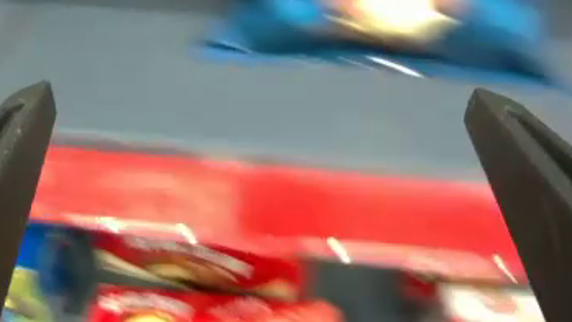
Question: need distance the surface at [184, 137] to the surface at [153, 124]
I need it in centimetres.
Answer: 2.0 cm.

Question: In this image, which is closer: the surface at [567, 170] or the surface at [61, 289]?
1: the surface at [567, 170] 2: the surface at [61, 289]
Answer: 1

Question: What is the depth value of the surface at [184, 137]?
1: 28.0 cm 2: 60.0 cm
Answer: 1

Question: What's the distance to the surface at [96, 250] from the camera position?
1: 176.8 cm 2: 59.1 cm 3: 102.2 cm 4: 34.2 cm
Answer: 2

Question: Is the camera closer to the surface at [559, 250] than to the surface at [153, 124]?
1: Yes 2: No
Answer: 1

